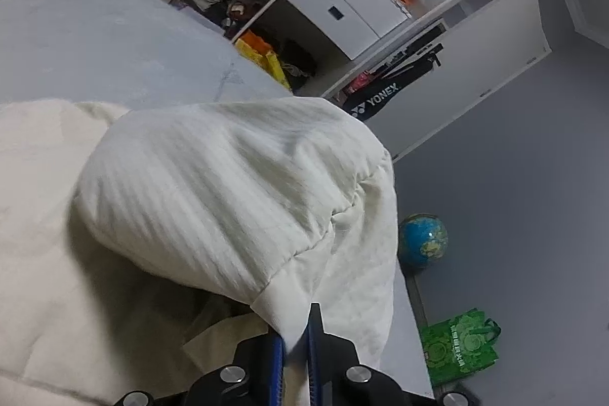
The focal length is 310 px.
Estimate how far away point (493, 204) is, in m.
1.696
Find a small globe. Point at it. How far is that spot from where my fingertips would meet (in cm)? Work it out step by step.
Where the fingertips would meet: at (295, 317), depth ≈ 13.1 cm
Small globe: at (421, 234), depth ≈ 154.9 cm
Ahead = object depth - fingertip depth = 154.9 - 13.1 = 141.8 cm
Right of the fingertips ≈ 65.9 cm
Down from the fingertips ≈ -4.7 cm
Straight-line distance = √(ahead² + right² + down²) = √(141.8² + 65.9² + (-4.7)²) = 156.4 cm
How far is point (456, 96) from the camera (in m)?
1.990
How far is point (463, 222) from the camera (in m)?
1.816
